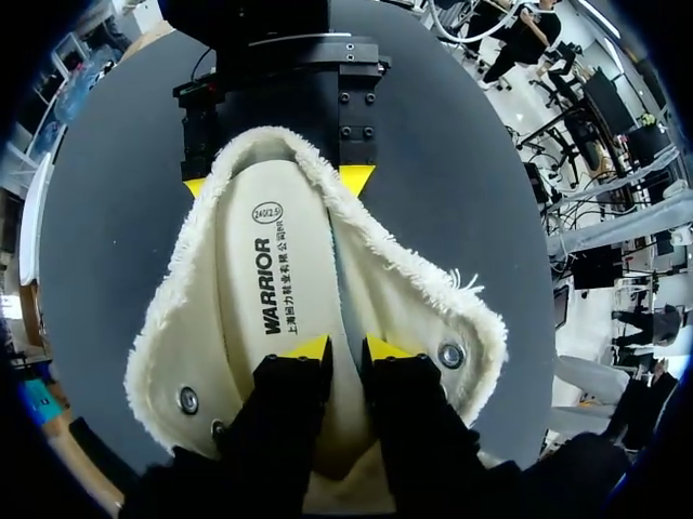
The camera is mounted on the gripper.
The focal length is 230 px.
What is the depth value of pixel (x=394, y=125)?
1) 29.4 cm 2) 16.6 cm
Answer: 2) 16.6 cm
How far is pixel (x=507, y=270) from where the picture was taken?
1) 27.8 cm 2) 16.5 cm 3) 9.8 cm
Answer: 2) 16.5 cm
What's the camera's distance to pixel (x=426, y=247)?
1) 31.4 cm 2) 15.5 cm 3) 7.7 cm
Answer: 2) 15.5 cm
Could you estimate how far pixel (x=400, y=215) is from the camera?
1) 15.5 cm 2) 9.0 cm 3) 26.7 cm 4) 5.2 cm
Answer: 1) 15.5 cm
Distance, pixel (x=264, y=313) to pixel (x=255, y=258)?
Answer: 2.8 cm
